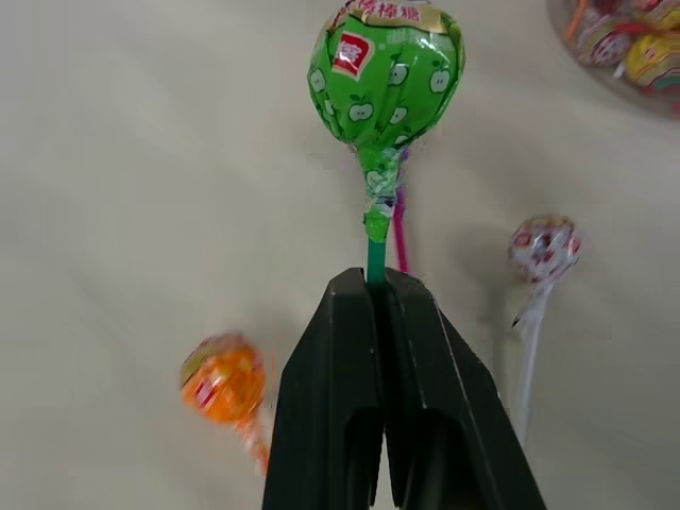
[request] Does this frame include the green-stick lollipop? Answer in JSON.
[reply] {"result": true}
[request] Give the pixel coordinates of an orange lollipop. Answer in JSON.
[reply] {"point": [220, 380]}
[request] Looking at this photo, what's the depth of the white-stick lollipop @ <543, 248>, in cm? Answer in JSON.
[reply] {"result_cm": 16.0}
